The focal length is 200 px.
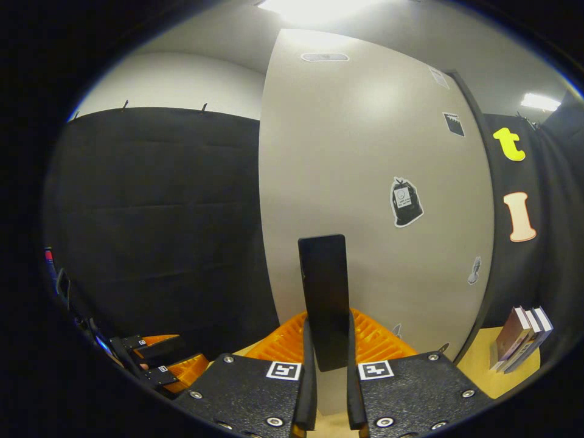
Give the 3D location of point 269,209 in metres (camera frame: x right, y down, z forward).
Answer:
(-0.018, -0.008, 0.153)

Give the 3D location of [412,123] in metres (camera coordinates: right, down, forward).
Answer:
(0.117, -0.115, 0.148)

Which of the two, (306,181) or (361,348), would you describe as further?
(306,181)

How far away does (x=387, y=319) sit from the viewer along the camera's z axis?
0.492 ft

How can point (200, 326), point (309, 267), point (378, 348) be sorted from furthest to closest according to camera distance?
point (200, 326) > point (309, 267) > point (378, 348)

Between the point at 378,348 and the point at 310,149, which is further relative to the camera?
the point at 310,149

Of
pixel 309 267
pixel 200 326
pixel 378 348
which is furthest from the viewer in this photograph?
pixel 200 326

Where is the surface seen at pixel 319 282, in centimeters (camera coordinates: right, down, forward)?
(1.8, 5.1, 13.0)

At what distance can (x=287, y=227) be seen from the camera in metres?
0.153

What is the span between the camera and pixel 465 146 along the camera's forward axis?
0.134 metres

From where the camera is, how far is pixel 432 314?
0.461ft

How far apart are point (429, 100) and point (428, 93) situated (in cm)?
1.1

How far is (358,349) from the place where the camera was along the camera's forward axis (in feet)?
0.272

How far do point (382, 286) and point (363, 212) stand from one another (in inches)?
3.17

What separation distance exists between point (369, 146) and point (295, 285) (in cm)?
14.9

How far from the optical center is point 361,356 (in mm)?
74

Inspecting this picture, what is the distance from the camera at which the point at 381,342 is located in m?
0.086

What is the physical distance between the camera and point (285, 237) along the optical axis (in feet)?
0.501

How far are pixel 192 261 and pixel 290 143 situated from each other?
618 millimetres

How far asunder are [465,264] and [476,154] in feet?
0.472

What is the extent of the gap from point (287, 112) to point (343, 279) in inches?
6.73

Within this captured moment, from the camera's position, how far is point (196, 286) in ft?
1.978

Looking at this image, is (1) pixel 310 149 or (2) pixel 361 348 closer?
(2) pixel 361 348
